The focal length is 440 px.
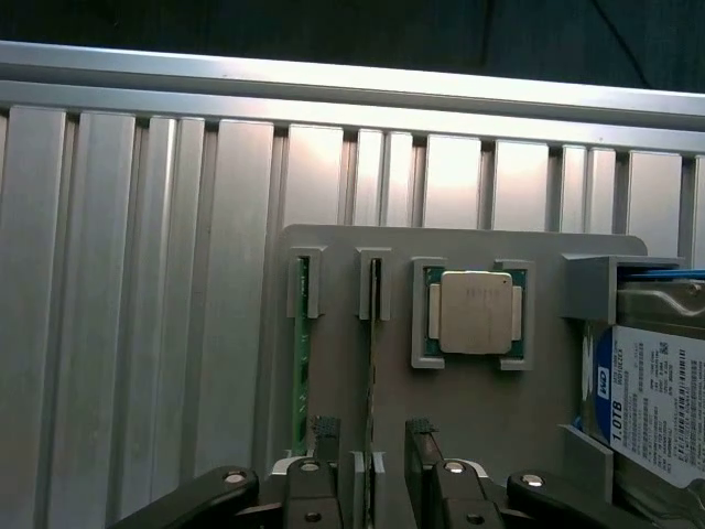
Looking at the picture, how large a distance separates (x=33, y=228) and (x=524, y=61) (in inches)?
48.17

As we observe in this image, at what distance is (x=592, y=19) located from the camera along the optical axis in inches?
45.54

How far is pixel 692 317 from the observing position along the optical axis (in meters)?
0.162

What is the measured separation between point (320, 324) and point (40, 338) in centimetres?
15.8

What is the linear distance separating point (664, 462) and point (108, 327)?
0.908 ft

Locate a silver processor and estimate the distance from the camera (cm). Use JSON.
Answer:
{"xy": [474, 312], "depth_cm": 22.6}

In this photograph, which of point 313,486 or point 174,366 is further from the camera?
point 174,366

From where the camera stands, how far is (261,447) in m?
0.241

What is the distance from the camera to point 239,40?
3.631 feet

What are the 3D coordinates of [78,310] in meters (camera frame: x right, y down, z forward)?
(-0.154, 0.023, 0.242)

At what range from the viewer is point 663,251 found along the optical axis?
251mm

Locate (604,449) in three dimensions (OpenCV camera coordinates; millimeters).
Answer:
(122, 87, 208)

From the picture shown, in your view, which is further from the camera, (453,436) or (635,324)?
(453,436)

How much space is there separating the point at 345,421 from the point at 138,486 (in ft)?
0.400

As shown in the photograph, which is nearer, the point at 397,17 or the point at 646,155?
the point at 646,155

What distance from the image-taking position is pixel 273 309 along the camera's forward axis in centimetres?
24.5

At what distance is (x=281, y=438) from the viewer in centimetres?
24.0

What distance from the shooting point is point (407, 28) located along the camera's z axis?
1127 mm
